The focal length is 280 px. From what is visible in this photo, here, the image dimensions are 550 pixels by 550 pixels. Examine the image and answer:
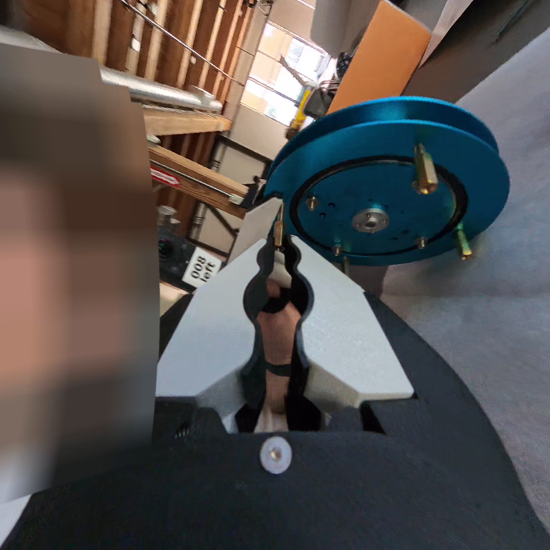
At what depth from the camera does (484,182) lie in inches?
4.57

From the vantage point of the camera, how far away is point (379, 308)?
89 millimetres

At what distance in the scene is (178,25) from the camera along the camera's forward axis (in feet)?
14.018

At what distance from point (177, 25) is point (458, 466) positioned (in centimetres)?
607.7

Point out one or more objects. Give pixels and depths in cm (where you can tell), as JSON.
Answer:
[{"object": "blue pulley wheel", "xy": [392, 184], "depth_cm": 12.4}, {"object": "brass standoff", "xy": [278, 228]}]

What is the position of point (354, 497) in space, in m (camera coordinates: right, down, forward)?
(0.013, 0.036, 0.046)

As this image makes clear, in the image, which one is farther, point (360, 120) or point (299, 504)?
point (360, 120)

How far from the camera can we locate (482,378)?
0.119 m

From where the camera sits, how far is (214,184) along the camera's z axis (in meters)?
2.720

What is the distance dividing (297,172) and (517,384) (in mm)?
124

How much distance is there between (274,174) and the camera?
5.22 inches

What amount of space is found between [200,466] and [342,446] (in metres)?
0.026

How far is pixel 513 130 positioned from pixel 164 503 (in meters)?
0.227

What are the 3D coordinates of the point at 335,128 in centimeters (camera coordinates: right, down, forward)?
(2.5, -6.0, 10.9)

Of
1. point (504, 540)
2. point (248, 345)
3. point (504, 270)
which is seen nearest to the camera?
point (504, 540)

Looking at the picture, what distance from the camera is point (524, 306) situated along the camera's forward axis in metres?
0.113

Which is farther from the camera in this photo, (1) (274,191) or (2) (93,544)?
(1) (274,191)

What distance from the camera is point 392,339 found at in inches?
3.08
